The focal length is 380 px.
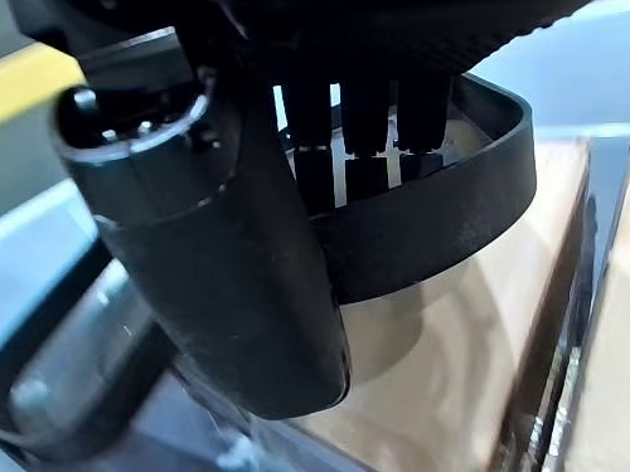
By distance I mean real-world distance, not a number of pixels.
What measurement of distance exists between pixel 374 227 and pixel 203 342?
0.142ft

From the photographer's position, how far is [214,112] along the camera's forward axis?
0.052m

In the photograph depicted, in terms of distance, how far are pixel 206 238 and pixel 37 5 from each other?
3.7cm

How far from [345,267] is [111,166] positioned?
52 mm

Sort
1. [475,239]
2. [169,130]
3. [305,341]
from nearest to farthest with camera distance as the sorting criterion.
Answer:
[169,130], [305,341], [475,239]

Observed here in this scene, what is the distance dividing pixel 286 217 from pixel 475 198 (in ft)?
0.185

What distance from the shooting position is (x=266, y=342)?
0.224 feet

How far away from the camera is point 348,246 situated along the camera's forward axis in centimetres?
8.5

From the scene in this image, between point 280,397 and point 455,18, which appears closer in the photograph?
point 455,18

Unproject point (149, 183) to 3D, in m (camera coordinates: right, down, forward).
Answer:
(-0.023, -0.007, 0.053)

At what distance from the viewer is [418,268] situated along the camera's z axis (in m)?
0.093

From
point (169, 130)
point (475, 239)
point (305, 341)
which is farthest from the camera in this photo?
point (475, 239)

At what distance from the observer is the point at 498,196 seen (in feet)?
0.326

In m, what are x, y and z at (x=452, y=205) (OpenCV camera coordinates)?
(0.034, -0.008, 0.093)

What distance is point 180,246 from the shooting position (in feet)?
0.187

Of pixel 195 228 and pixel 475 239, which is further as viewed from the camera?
pixel 475 239

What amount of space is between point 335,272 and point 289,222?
0.090 ft

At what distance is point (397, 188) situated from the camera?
0.086 metres

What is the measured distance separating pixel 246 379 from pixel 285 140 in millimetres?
74

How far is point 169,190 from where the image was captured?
0.175ft

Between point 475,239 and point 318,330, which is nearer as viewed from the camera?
point 318,330

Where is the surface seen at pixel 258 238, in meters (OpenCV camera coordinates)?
(-0.009, 0.000, 0.059)

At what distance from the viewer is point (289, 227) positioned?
6.3cm
